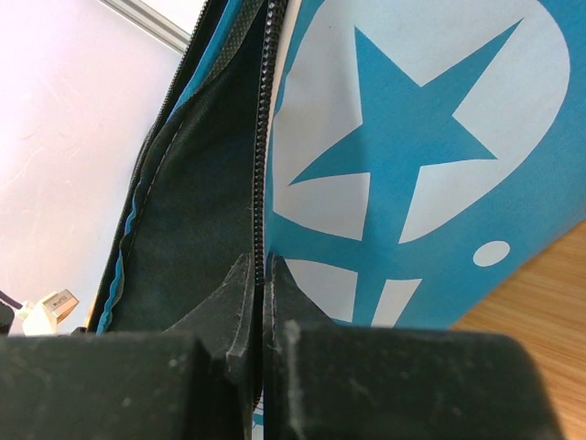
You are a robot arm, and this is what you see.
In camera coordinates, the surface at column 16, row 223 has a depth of 0.63 metres.
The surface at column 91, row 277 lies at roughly 0.72 metres from the camera.
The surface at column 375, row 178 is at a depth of 0.16 metres.
